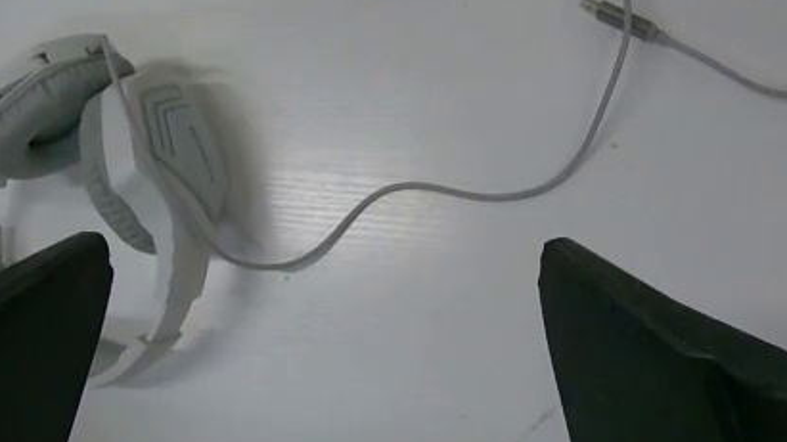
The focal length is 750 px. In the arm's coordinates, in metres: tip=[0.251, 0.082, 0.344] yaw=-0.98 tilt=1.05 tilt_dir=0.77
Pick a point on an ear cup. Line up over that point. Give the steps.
Ear cup: pixel (113, 209)
Spot straight below the gripper: (499, 268)
Error right in the picture ~ -0.215 m
Error up in the picture ~ 0.032 m
Picture right, in the arm's axes = (cos(yaw), sin(yaw)) = (cos(-0.98), sin(-0.98)) = (0.557, -0.830)
Picture up, in the arm's axes = (-sin(yaw), cos(yaw)) = (0.830, 0.557)
Move = error right * picture right + error up * picture up = -0.215 * (0.557, -0.830) + 0.032 * (0.830, 0.557) = (-0.093, 0.196) m
Target = tip + move = (0.251, 0.082) + (-0.093, 0.196) = (0.158, 0.278) m
Distance to move = sqrt((-0.093)**2 + 0.196**2) = 0.217 m
Lined up before moving (within 0.02 m)? 0.217 >= 0.02, so no
